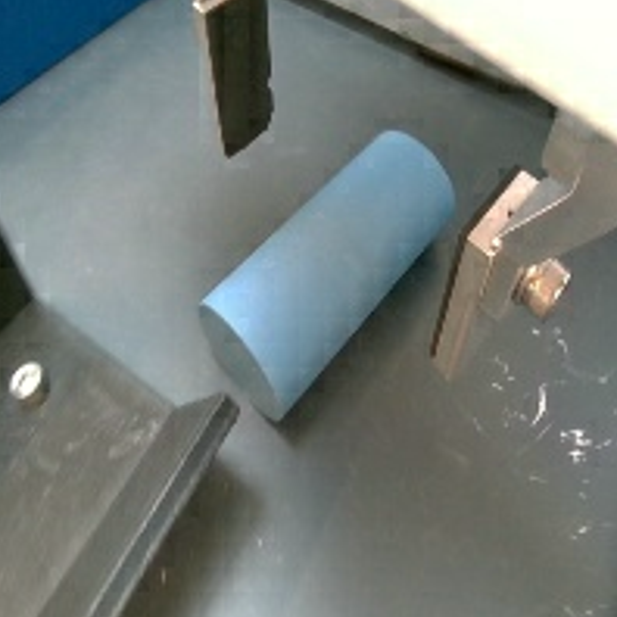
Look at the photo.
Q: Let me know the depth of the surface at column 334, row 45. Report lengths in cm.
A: 28.4 cm from the camera.
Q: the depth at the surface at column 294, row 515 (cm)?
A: The surface at column 294, row 515 sits about 15.5 cm away.
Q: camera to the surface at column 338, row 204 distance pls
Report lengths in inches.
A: Roughly 7.1 in.
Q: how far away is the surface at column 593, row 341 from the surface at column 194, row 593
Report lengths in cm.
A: They're about 16.2 cm apart.
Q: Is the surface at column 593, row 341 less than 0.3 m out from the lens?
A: Yes.
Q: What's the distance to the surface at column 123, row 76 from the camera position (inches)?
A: It's 10.5 in away.
